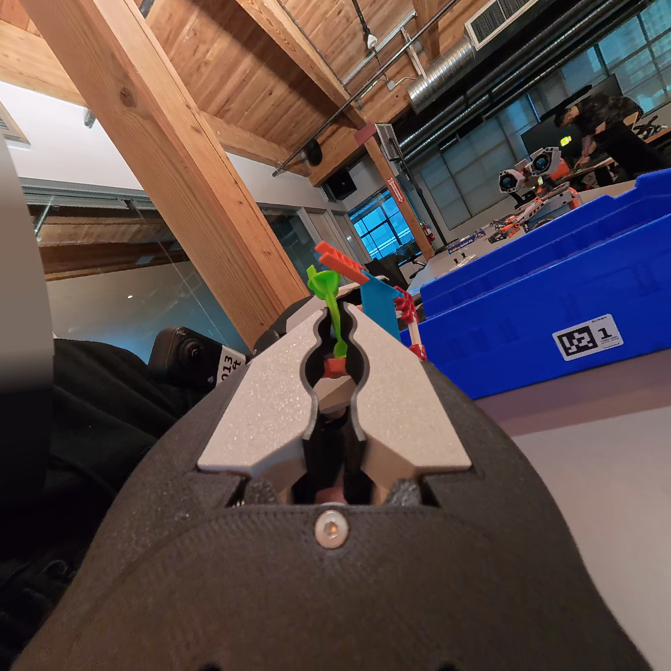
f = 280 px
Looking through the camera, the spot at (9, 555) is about 0.188 metres away.
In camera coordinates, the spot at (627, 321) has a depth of 0.220 metres.
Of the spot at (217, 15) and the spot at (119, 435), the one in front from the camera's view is the spot at (119, 435).
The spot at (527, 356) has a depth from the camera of 0.256 metres.
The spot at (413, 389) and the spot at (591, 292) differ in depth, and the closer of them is the spot at (413, 389).
